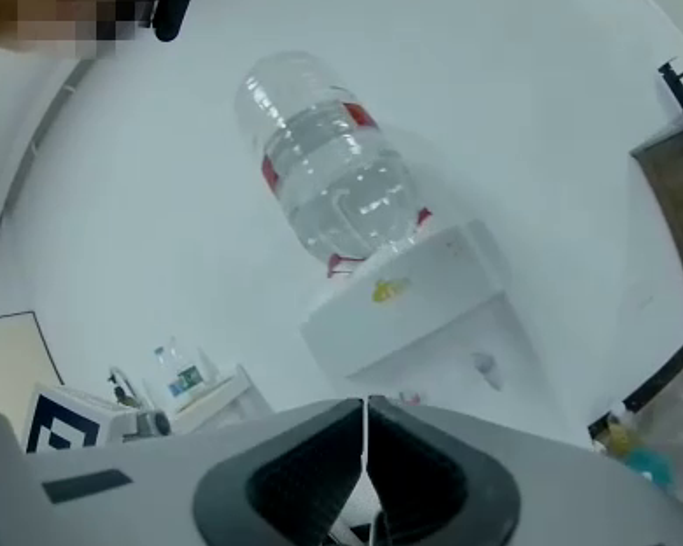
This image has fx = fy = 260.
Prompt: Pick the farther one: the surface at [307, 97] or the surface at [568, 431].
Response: the surface at [307, 97]

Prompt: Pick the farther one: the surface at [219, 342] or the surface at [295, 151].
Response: the surface at [219, 342]

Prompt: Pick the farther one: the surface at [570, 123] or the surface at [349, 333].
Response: the surface at [570, 123]

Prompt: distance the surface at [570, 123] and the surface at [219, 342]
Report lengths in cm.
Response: approximately 124.2 cm

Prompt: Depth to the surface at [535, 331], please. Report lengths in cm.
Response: approximately 59.1 cm

